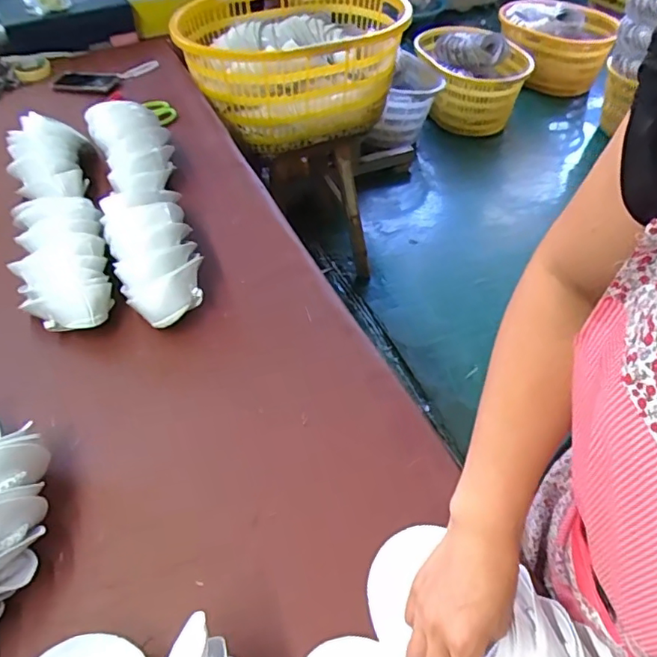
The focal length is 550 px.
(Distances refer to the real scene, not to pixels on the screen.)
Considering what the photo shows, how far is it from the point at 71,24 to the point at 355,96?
82.4cm

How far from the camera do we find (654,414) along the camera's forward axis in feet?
0.79

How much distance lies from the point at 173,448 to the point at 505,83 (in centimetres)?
195.5

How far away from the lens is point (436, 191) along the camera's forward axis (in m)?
2.19

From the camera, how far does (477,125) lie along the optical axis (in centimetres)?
223.6

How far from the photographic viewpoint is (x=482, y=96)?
6.944 feet

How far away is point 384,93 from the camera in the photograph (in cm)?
143.9

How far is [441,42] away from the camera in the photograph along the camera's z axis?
2207 mm

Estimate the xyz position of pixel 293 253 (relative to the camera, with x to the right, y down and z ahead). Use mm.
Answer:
(-57, -123, 899)

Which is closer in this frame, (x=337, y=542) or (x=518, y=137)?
(x=337, y=542)

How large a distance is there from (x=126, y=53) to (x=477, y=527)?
1594 mm

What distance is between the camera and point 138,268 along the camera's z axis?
79.6 centimetres

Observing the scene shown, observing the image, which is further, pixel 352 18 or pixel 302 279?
pixel 352 18

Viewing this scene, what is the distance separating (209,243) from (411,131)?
1.48 m

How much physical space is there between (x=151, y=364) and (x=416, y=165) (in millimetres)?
1688

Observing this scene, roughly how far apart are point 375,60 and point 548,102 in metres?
1.30

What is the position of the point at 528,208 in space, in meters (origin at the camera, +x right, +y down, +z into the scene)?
(0.756, -0.454, 2.079)

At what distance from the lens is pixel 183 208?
933 mm

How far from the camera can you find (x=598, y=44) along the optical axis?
220.1 cm

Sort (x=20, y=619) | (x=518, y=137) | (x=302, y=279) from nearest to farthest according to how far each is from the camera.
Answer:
(x=20, y=619), (x=302, y=279), (x=518, y=137)

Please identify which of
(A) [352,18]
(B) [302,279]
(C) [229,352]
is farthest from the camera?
(A) [352,18]

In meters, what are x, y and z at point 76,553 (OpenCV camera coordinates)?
(-0.277, 0.247, 0.605)
